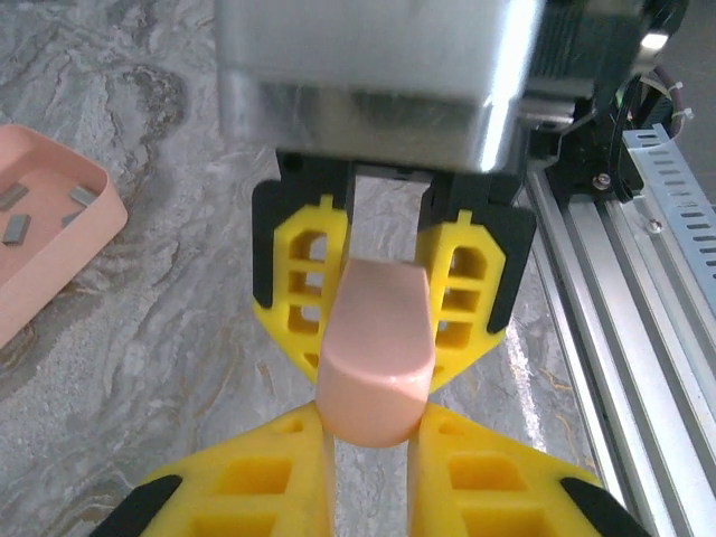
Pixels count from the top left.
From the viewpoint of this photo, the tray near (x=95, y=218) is 32cm away.
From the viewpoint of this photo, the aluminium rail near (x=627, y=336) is 29cm away.
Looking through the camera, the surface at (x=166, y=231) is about 35cm away.
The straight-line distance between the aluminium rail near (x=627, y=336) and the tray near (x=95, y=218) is 38cm.
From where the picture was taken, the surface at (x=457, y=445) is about 7cm away.
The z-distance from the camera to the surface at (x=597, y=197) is 35cm.
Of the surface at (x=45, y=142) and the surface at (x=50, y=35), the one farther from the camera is the surface at (x=50, y=35).
